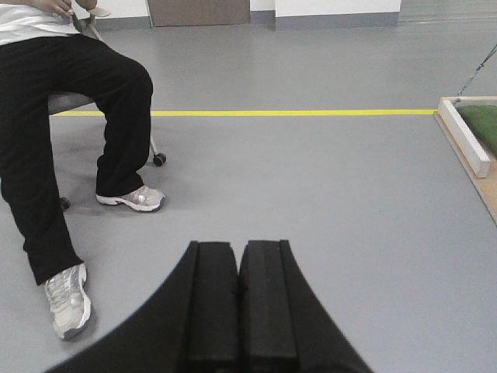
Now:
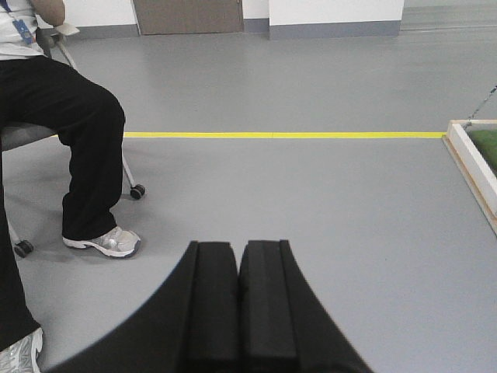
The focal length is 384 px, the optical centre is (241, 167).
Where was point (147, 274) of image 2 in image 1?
[171, 224]
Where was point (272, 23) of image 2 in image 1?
[277, 15]
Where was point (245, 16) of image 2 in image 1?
[251, 9]
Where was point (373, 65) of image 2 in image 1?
[373, 53]
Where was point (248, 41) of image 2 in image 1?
[254, 32]
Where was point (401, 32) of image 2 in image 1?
[399, 23]
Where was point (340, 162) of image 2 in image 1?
[341, 135]
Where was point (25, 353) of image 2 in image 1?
[74, 279]
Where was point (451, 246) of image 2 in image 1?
[438, 200]
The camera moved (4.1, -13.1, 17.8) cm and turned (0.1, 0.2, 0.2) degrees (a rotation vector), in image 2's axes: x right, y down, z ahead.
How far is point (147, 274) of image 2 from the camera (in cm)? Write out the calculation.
In image 1: (171, 224)
Lens distortion: small
Without the rotation = (171, 224) rotated by (-0.1, -0.2, -0.2) degrees = (170, 225)
Shift in y = 225 - 274 = -49 px
Pixels from centre = 225 - 167 = 58 px
Depth = (focal length * move down - pixels from centre * move ahead) / shift = (384 * (-13.1) - 58 * 17.8) / (-49) = (-5030.4 - 1032.4) / (-49) = -6062.8 / (-49) = 123.7 cm
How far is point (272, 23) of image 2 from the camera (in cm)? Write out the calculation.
In image 1: (277, 15)
Lens distortion: small
Without the rotation = (277, 15) rotated by (-0.1, -0.2, -0.2) degrees = (275, 16)
Shift in y = 16 - 23 = -7 px, too small to triangulate
Depth ≈ 301.5 cm
